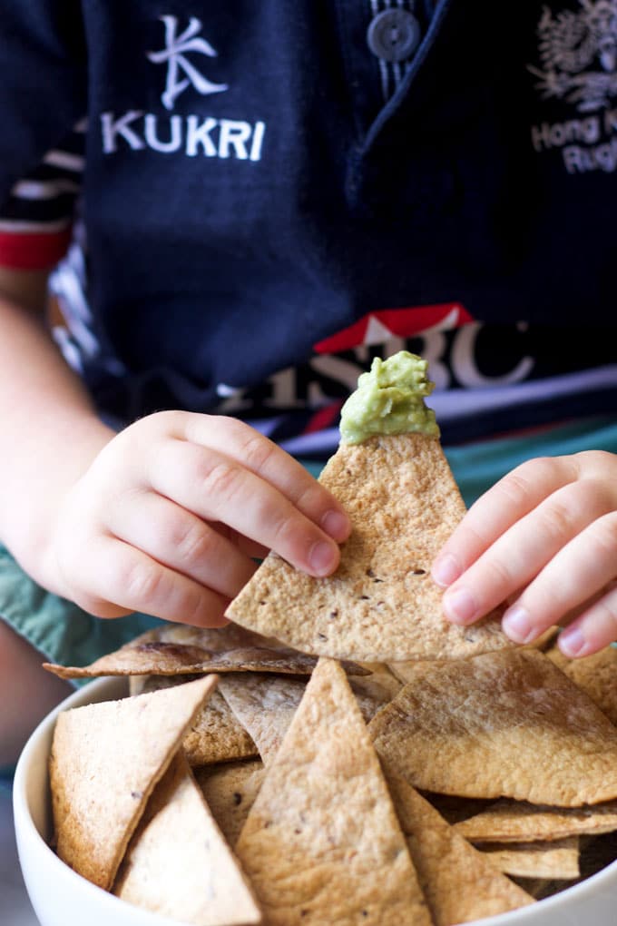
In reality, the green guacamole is 3.0 centimetres wide.
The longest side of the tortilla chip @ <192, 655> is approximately 8.9 centimetres.
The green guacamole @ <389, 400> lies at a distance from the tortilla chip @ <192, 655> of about 9.1 centimetres.
